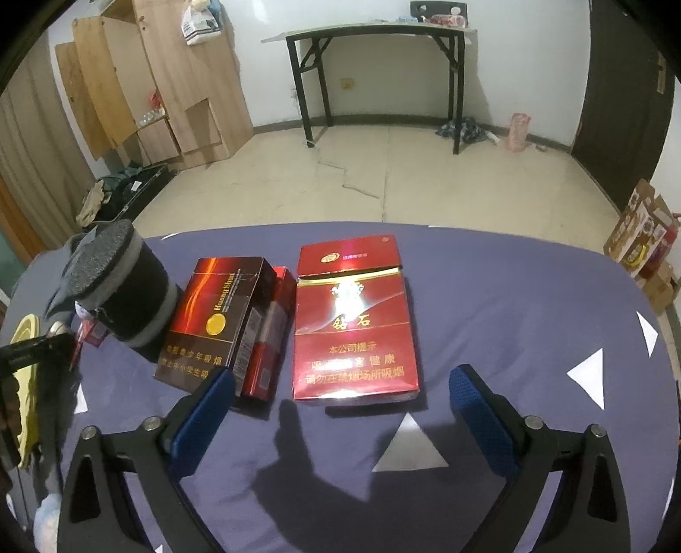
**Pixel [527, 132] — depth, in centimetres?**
approx. 124.7 cm

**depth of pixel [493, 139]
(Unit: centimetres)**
approx. 139.4 cm

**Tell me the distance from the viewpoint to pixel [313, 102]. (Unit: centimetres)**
approx. 162.6 cm

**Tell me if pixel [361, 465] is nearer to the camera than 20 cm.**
yep

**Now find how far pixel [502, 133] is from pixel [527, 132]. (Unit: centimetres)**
approx. 25.3 cm

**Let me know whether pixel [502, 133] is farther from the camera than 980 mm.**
yep

